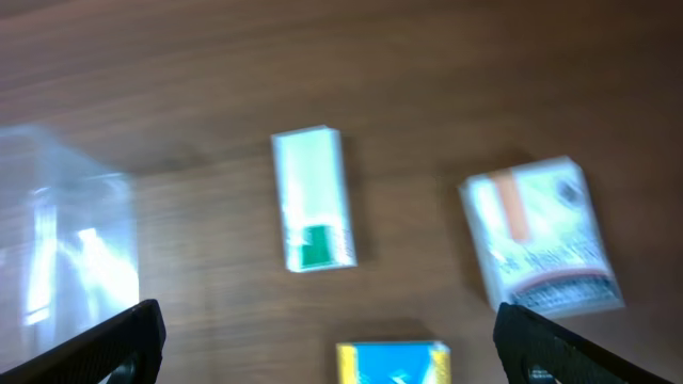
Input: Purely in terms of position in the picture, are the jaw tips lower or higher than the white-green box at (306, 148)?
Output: In the picture, the jaw tips appear lower than the white-green box at (306, 148).
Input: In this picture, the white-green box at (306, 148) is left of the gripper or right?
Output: Left, as far as I can tell.
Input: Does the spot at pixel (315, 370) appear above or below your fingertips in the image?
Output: The spot at pixel (315, 370) appears below the fingertips in the image.
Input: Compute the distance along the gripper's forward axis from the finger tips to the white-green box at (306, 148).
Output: Something like 0.222 metres.
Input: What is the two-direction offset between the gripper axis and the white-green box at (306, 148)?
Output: The gripper should go 0.029 metres to the left and 0.022 metres down.
